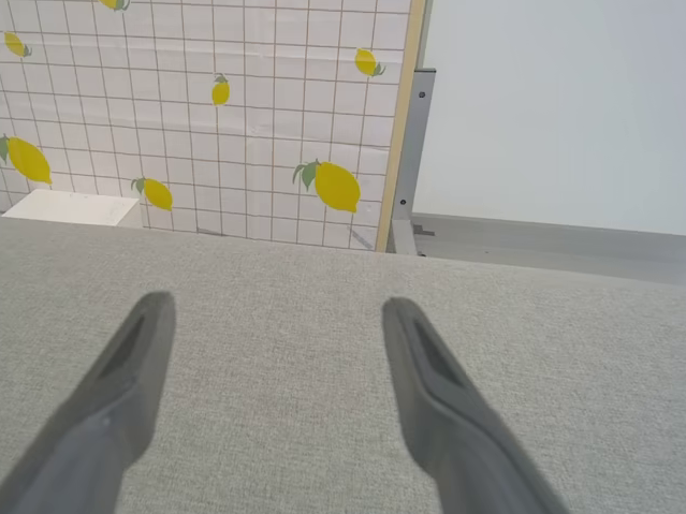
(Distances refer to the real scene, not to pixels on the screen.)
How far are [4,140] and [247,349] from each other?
0.862 metres

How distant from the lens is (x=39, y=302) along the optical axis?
337mm

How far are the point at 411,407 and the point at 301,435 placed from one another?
19.6 centimetres

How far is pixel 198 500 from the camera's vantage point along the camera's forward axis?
9.14 inches

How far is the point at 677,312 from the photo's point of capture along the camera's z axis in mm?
428

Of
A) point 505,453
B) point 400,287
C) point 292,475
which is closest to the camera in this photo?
point 505,453

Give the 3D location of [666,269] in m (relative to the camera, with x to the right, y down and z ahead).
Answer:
(0.645, 0.026, 1.166)

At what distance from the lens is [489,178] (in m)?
1.097

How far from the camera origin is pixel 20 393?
0.879 feet

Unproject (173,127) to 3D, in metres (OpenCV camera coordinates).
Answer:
(-0.289, -0.225, 0.882)

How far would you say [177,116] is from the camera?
87.4 cm

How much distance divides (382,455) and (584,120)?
933mm

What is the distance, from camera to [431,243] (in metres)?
1.180

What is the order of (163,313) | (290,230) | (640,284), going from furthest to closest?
(290,230), (640,284), (163,313)

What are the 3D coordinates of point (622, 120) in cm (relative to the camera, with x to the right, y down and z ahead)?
(49.6, -24.5, 102.7)

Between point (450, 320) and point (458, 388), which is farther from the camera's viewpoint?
point (450, 320)

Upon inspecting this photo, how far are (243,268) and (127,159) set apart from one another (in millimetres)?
627

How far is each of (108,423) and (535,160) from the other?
3.598 feet

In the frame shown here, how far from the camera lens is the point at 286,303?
0.369m

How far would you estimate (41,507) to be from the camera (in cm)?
5.8

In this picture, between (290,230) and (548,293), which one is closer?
(548,293)

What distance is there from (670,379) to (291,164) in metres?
0.669
